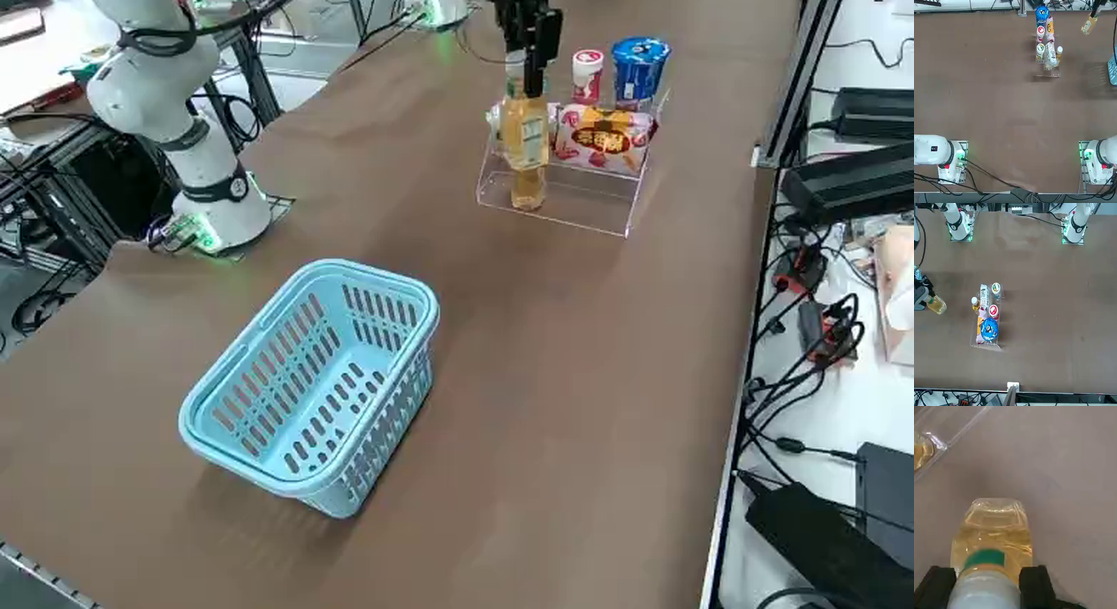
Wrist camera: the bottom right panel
The range from the camera to the spot at (917, 519) is fifty-two centimetres.
In this image, the depth of the spot at (936, 516) is roughly fifty-two centimetres.
The spot at (920, 433) appears at a camera distance of forty-eight centimetres.
The distance from the camera to the spot at (927, 436) is forty-eight centimetres.
In this image, the depth of the spot at (1082, 469) is roughly fifty centimetres.
